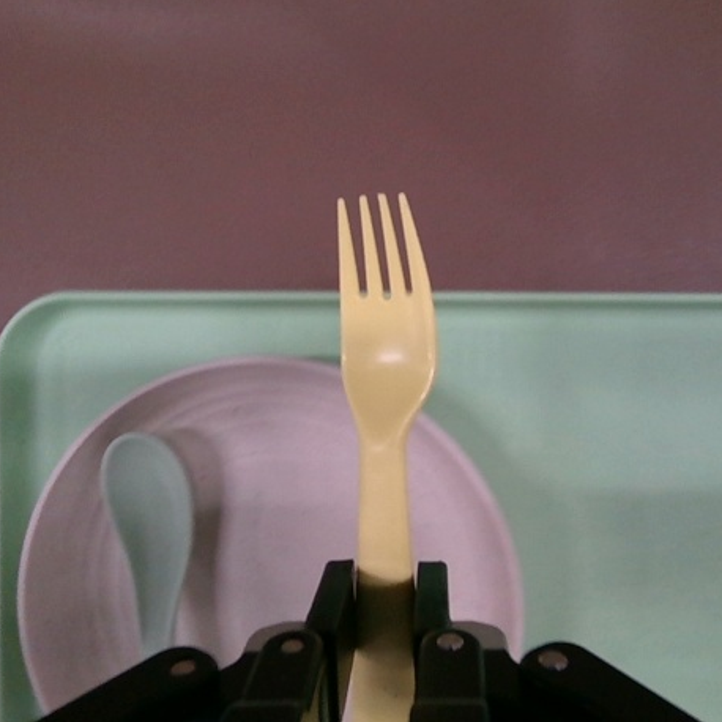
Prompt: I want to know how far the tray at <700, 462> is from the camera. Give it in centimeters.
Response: 24.8 cm.

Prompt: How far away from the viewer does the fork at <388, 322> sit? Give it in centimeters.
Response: 16.3 cm.

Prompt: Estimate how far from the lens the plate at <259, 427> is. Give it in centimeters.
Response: 25.4 cm.

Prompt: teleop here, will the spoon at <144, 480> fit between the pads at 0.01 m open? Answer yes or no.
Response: No.

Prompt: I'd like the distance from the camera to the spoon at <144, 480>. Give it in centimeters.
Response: 24.3 cm.

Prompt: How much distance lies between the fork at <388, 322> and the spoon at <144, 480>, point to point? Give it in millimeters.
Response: 142 mm.

